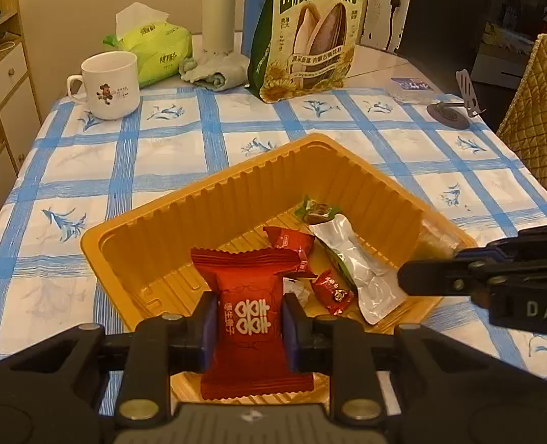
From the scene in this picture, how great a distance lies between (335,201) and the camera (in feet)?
1.32

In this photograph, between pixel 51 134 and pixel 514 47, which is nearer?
pixel 51 134

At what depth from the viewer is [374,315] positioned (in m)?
0.31

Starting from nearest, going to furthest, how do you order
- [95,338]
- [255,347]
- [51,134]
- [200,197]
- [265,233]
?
[95,338], [255,347], [200,197], [265,233], [51,134]

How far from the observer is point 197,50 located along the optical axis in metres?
0.72

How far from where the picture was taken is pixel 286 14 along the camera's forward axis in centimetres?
47.5

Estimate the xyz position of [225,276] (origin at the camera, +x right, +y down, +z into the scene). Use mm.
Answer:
(-19, 22, 148)

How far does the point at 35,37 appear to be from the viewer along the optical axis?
1.01m

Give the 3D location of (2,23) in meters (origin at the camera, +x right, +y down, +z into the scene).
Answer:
(-0.890, -0.656, 0.892)

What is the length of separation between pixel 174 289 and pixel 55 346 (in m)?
0.25

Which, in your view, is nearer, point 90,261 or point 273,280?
point 273,280

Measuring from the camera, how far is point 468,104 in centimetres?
58.4

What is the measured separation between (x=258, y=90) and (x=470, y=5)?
815mm

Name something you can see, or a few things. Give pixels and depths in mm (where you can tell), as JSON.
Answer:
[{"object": "seed bag", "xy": [315, 25], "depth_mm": 521}, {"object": "orange tray", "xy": [168, 218], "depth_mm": 311}, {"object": "red candy packet", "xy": [248, 294], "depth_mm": 143}, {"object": "phone stand", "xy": [457, 106]}]

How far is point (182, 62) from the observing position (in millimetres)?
612

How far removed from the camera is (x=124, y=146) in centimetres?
46.3

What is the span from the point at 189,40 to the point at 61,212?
40.0 cm

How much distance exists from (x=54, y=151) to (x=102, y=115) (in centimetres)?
9.1
